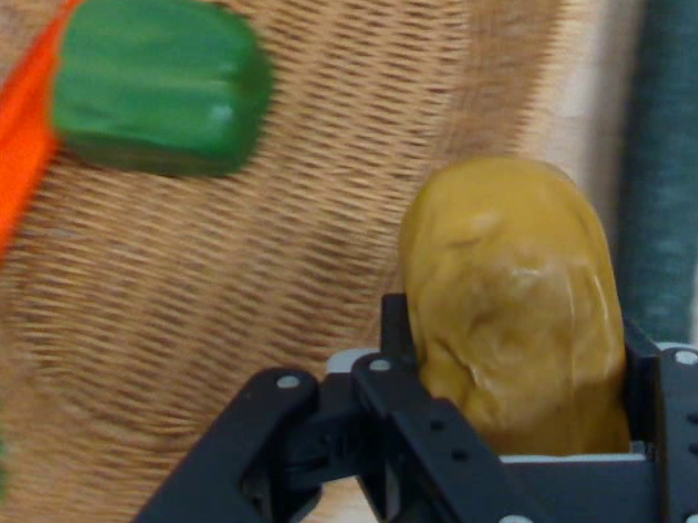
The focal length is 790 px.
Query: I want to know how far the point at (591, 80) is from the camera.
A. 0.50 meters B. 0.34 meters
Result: B. 0.34 meters
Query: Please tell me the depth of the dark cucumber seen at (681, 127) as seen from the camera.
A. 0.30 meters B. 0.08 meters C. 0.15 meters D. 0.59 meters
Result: A. 0.30 meters
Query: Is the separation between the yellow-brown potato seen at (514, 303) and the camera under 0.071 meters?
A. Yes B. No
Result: B. No
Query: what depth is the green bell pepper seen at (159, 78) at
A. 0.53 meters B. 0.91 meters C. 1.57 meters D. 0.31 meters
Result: D. 0.31 meters
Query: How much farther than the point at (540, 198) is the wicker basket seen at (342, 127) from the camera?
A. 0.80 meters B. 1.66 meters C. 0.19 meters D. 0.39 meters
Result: C. 0.19 meters
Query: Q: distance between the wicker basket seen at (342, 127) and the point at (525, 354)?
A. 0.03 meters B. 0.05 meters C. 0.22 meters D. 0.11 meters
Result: C. 0.22 meters
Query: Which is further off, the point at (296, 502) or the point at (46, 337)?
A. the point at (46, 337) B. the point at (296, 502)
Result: A. the point at (46, 337)
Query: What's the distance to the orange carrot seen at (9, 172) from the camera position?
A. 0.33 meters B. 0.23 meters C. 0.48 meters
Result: A. 0.33 meters
